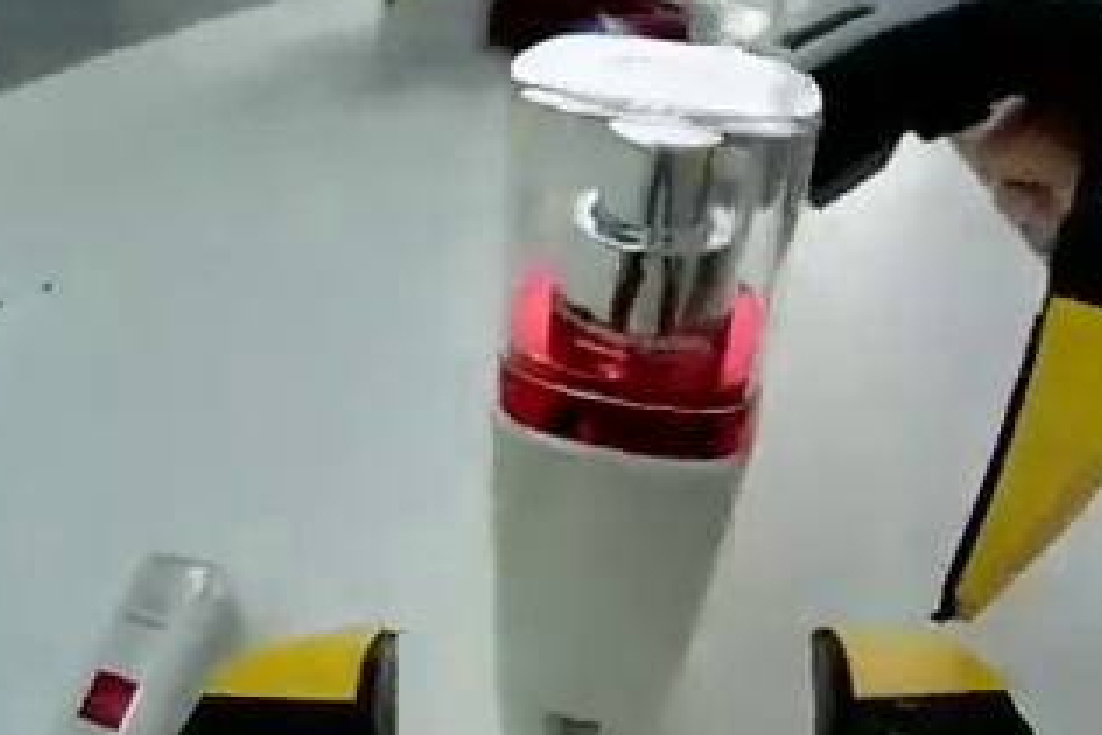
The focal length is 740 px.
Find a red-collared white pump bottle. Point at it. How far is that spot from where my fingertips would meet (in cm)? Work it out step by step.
Where the fingertips would meet: pixel (568, 606), depth ≈ 12.4 cm
Red-collared white pump bottle: pixel (662, 155), depth ≈ 8.2 cm
Ahead = object depth − fingertip depth = 8.2 − 12.4 = -4.2 cm
Right of the fingertips ≈ 1.2 cm
Down from the fingertips ≈ -6.9 cm
Straight-line distance = √(ahead² + right² + down²) = √((-4.2)² + 1.2² + (-6.9)²) = 8.2 cm
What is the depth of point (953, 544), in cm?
24.0
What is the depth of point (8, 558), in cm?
19.0
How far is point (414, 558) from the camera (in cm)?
22.3
